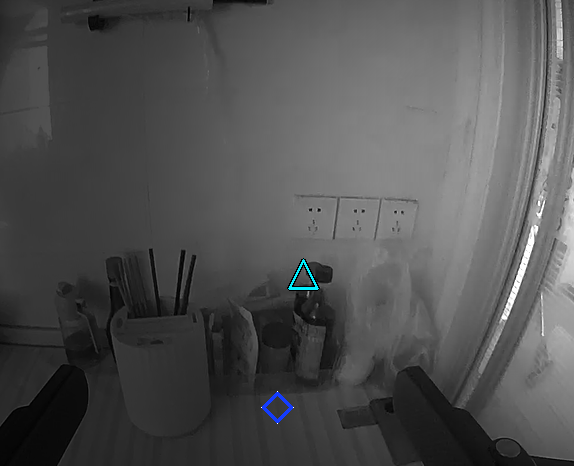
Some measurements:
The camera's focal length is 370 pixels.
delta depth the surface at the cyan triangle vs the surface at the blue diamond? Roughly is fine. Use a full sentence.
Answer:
Subtracting the depth of the surface at the blue diamond from that of the surface at the cyan triangle gives 0.12 m.
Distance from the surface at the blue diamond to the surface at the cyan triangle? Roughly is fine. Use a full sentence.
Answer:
Measured in 3D, the distance from the surface at the cyan triangle to the surface at the blue diamond is 0.27 m.
